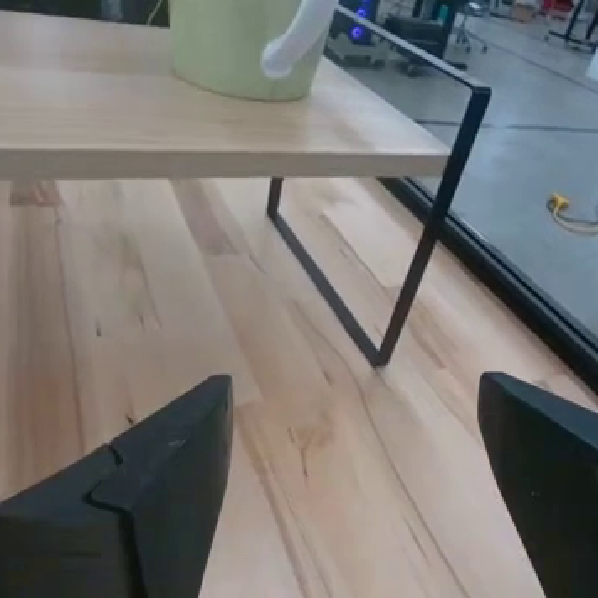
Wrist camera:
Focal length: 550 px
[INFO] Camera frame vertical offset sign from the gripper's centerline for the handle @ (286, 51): Up.
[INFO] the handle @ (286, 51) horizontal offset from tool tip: Left 2 centimeters.
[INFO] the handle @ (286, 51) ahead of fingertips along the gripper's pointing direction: 17 centimeters.
